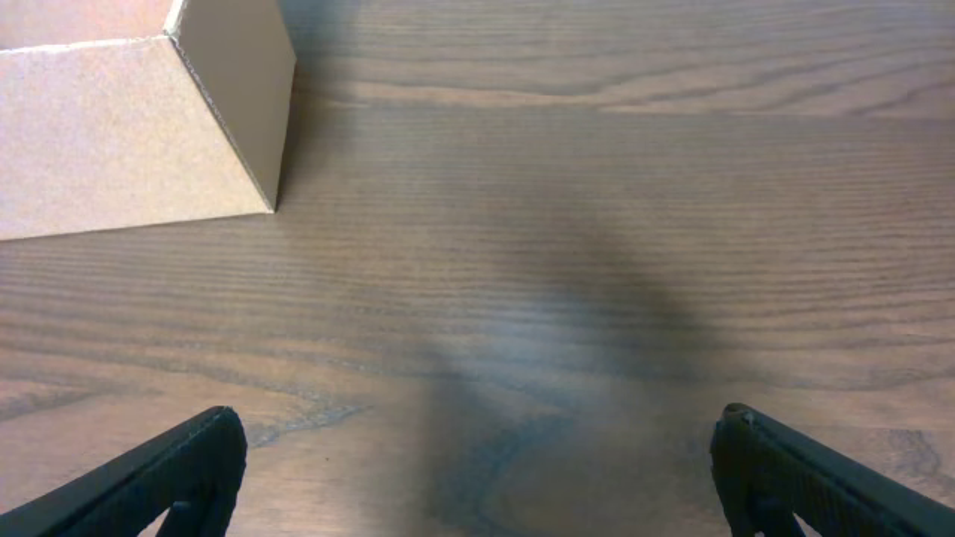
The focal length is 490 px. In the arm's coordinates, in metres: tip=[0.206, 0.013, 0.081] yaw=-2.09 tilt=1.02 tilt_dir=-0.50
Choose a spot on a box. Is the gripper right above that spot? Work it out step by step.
Box: pixel (146, 81)
Going straight down, the gripper lands at: (481, 510)
Gap right in the picture ≈ -0.122 m
Gap up in the picture ≈ 0.132 m
Picture right, in the arm's axes = (cos(yaw), sin(yaw)) = (cos(-2.09), sin(-2.09)) = (-0.496, -0.868)
Picture up, in the arm's axes = (-sin(yaw), cos(yaw)) = (0.868, -0.496)
Move = gap right × picture right + gap up × picture up = -0.122 × (-0.496, -0.868) + 0.132 × (0.868, -0.496) = (0.175, 0.040) m
Goal = tip + move = (0.206, 0.013) + (0.175, 0.040) = (0.381, 0.053) m
Length of the move = √(0.175² + 0.040²) = 0.180 m
Lined up (within 0.02 m)? 0.180 ≥ 0.02, so no
